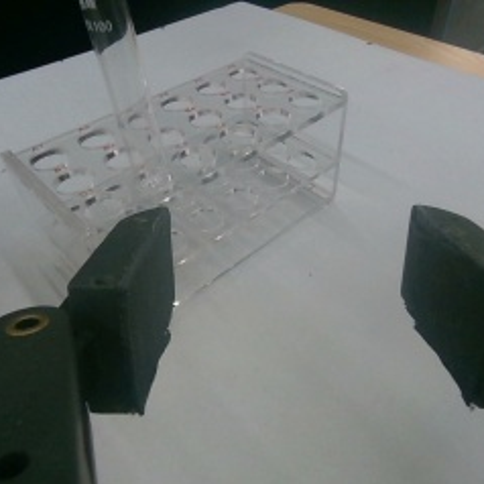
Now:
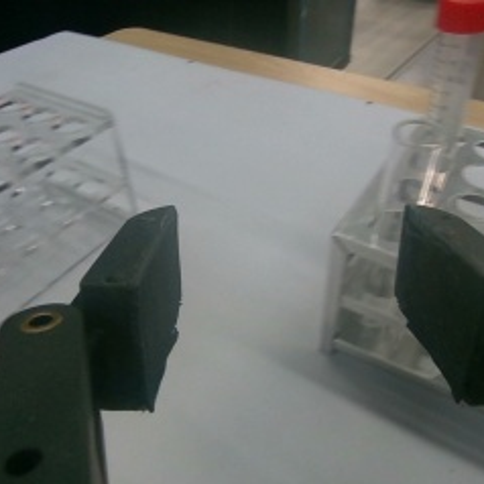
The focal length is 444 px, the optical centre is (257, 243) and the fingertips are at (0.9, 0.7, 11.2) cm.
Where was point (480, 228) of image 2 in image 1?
out of view
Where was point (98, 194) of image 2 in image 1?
[308, 170]
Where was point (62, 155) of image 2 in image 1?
[299, 130]
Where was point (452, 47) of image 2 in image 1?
out of view
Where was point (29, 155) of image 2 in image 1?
[269, 125]
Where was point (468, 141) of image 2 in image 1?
out of view
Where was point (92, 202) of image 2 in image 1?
[304, 177]
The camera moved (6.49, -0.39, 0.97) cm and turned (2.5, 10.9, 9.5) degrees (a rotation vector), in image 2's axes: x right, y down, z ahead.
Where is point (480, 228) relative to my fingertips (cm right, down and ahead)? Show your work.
Same point in image 1: out of view, so can't triangulate
Estimated depth ≈ 15.6 cm
Right of the camera = (x − centre x) × depth ÷ focal length = (480 − 257) × 15.6 ÷ 444 = 7.8 cm
Down from the camera = (y − centre y) × depth ÷ focal length = (228 − 243) × 15.6 ÷ 444 = -0.5 cm
Offset = (right, down, depth) − fingertips = (7.8, -0.5, 15.6) − (0.9, 0.7, 11.2) = (6.9, -1.2, 4.4) cm
Between the fingers? no
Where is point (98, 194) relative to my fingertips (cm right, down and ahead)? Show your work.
Same point in image 1: (308, 170)
Lens distortion: small
Corrected for the turn = (308, 170) rotated by (-2.5, -10.9, -9.5) degrees = (213, 189)
Disparity in x = 213 − 98 = 115 px
Pixels from centre = 213 − 257 = -44 px
Depth = (focal length × move right − pixels from centre × move ahead) ÷ disparity = (444 × 6.49 − (-44) × 0.97) ÷ 115 = (2881.56 − (-42.68)) ÷ 115 = 2924.24 ÷ 115 = 25.4 cm
Right of the camera = (x − centre x) × depth ÷ focal length = (98 − 257) × 25.4 ÷ 444 = -9.1 cm
Down from the camera = (y − centre y) × depth ÷ focal length = (194 − 243) × 25.4 ÷ 444 = -2.8 cm
Offset = (right, down, depth) − fingertips = (-9.1, -2.8, 25.4) − (0.9, 0.7, 11.2) = (-10.0, -3.5, 14.2) cm
Between the fingers? no
